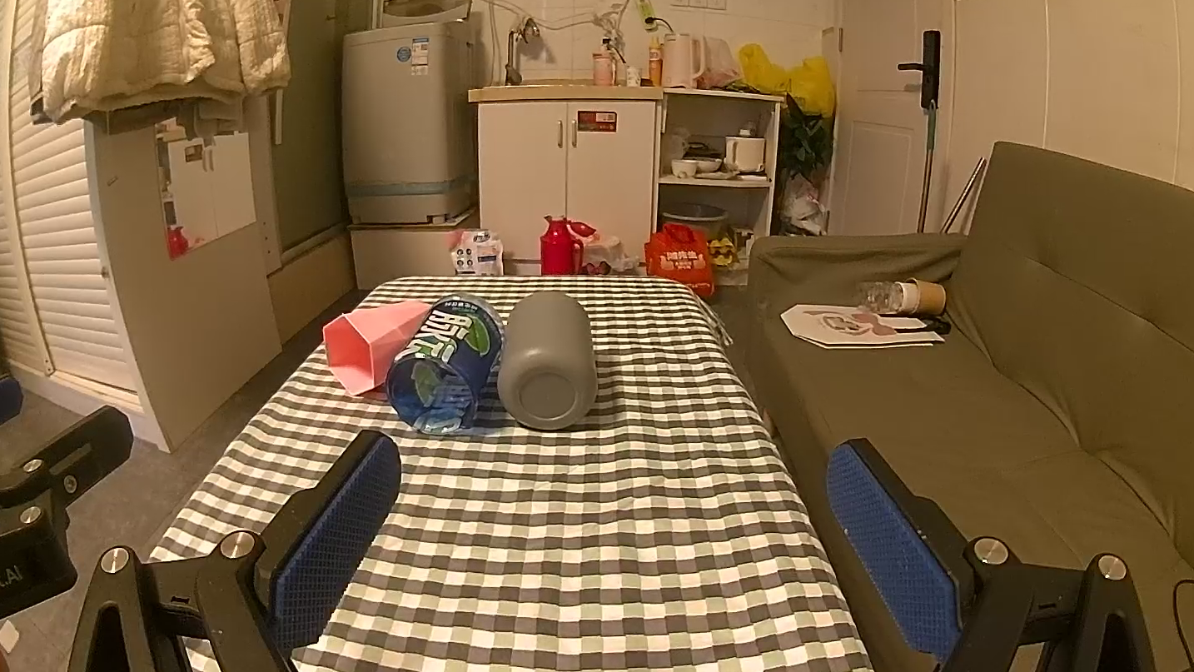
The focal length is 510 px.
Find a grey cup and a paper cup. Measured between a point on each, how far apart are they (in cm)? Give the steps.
Grey cup: at (547, 363), depth ≈ 33.6 cm
Paper cup: at (922, 298), depth ≈ 103.8 cm
Difference in the image plane ≈ 75.2 cm
Depth difference = 103.8 − 33.6 = 70.2 cm
Total distance = √(difference in the image plane² + depth difference²) = √(75.2² + 70.2²) = 102.9 cm
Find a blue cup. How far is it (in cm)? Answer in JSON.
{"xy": [447, 367], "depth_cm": 31.9}
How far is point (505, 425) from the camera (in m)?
0.357
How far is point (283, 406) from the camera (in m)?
0.346
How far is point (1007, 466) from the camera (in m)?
0.551
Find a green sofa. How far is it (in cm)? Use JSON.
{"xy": [1034, 396], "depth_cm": 71.1}
